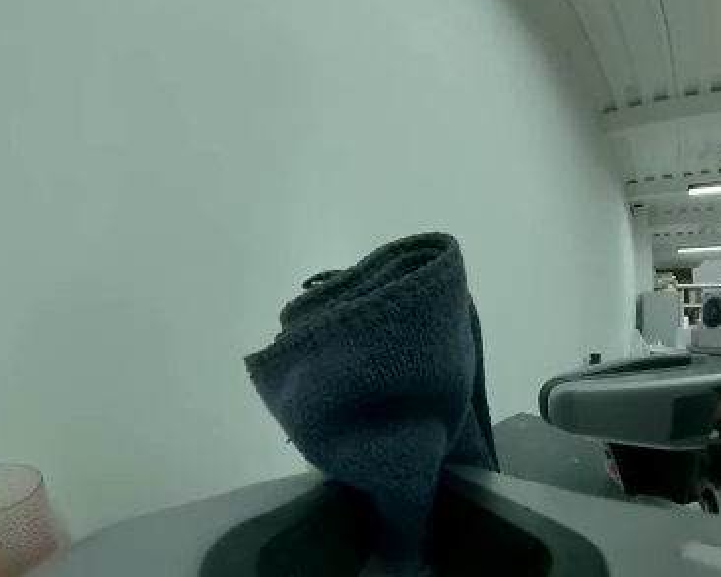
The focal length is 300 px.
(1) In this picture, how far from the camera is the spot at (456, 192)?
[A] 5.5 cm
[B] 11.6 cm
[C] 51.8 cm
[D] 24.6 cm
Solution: C
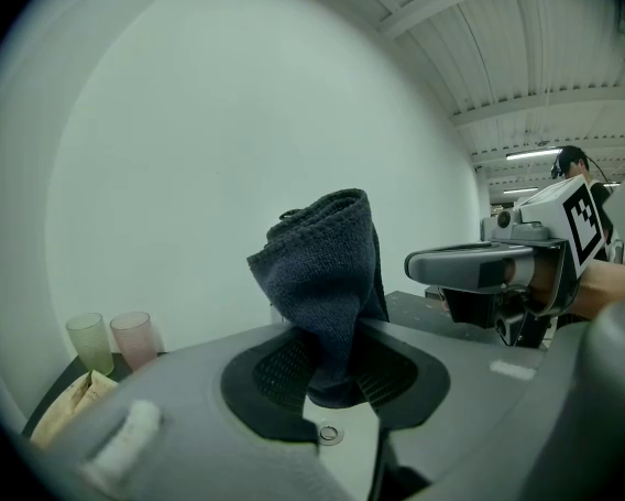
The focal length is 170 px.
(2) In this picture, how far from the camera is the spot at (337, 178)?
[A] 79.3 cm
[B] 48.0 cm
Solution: B
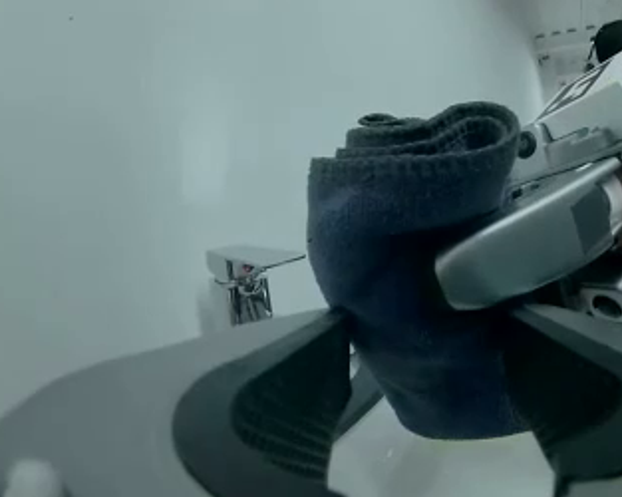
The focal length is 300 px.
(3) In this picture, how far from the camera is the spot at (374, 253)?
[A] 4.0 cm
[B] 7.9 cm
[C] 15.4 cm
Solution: B
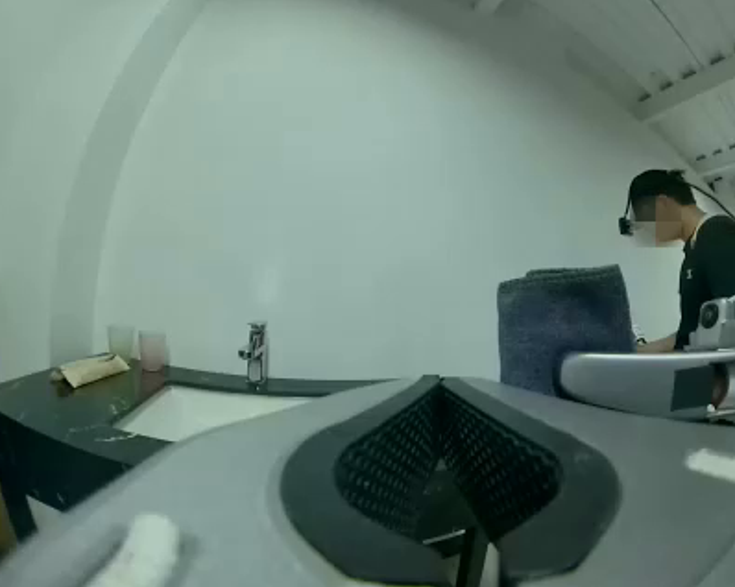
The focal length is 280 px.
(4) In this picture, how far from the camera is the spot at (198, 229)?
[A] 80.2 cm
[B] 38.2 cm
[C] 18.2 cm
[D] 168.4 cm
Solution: A
